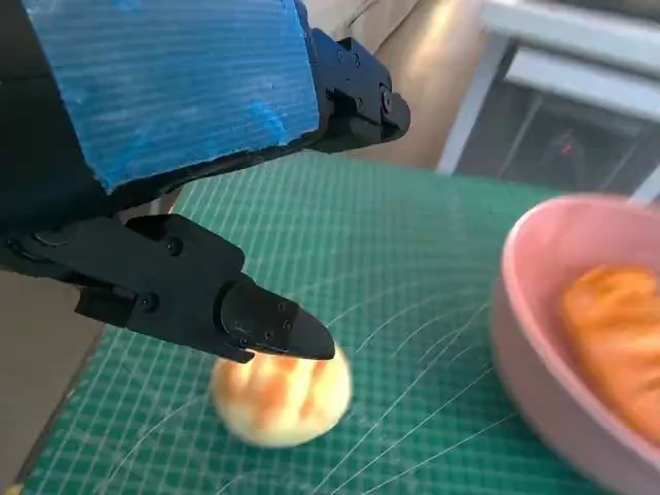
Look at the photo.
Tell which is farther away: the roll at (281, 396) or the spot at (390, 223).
the spot at (390, 223)

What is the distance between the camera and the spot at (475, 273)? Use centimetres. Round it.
35 centimetres

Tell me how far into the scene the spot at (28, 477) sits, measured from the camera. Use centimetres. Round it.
20 centimetres

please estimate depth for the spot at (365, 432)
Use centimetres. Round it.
24 centimetres

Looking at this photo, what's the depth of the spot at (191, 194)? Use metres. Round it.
0.36 metres

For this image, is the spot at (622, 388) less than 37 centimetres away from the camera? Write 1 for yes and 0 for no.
1

